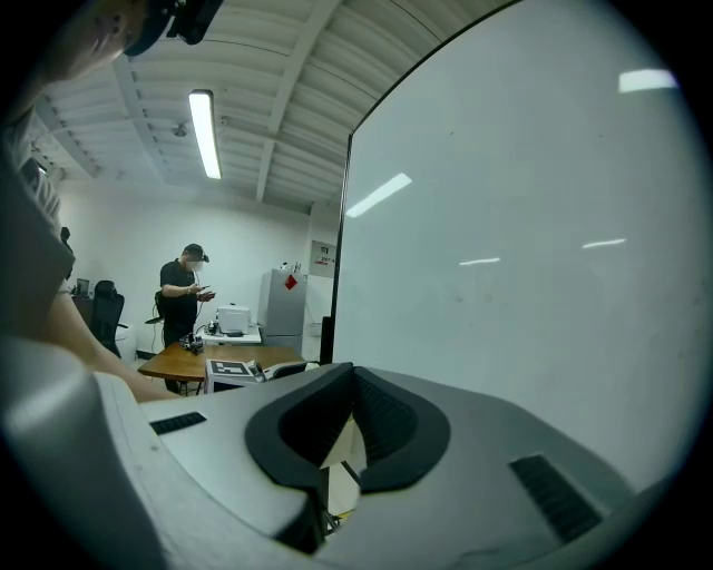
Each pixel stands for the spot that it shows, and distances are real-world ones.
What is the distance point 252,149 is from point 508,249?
2.462 meters

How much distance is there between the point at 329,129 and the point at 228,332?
218.5cm

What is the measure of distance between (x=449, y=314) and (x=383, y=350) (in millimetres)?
114

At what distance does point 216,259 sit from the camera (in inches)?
79.14

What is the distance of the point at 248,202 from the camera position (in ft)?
7.348

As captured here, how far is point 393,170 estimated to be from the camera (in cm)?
25.6

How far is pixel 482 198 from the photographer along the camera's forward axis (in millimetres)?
136

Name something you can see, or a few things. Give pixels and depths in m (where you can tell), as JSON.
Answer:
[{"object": "person", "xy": [184, 291]}, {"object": "wooden table", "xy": [178, 363]}, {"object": "grey cabinet", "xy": [282, 295], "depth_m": 1.955}]

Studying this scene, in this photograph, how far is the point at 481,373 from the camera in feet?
0.401

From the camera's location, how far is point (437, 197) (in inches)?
7.22

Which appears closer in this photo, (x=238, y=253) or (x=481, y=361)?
(x=481, y=361)

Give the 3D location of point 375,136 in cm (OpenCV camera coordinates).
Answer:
(5.1, -33.7, 31.4)

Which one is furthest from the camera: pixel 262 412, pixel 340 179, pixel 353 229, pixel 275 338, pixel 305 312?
pixel 305 312

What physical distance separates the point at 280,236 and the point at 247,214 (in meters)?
0.619

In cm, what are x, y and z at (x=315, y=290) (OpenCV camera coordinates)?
(-58.0, 11.0, 254.4)

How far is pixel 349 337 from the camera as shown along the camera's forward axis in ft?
1.035

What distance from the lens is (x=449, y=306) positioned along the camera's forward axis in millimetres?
162
